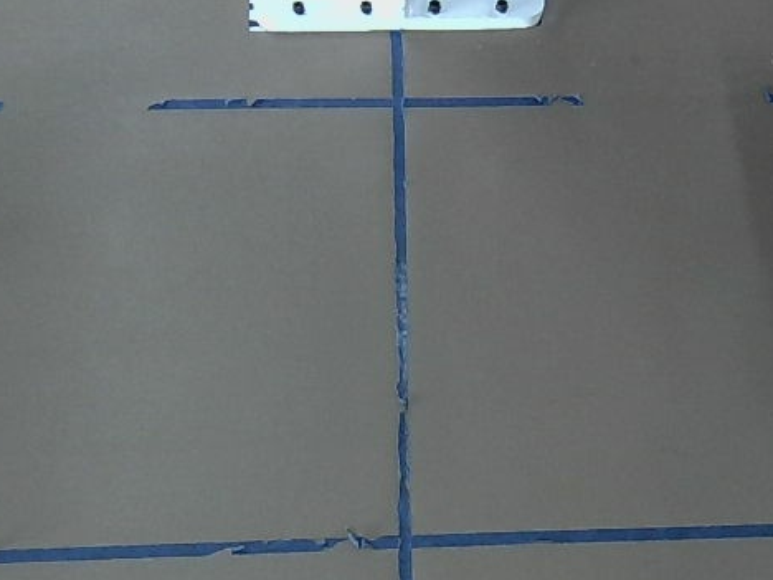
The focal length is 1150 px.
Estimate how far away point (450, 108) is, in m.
1.00
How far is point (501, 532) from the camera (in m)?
0.84
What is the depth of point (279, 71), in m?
1.00
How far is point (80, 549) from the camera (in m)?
0.82
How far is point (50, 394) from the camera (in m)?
0.87
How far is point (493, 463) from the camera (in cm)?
86.1
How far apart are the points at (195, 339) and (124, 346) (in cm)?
5.5
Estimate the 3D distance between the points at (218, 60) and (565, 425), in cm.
45.5
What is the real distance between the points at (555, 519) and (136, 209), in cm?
42.9
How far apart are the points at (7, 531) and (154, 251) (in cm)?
24.9
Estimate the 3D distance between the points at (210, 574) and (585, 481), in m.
0.28
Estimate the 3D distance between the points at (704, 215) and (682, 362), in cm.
14.1
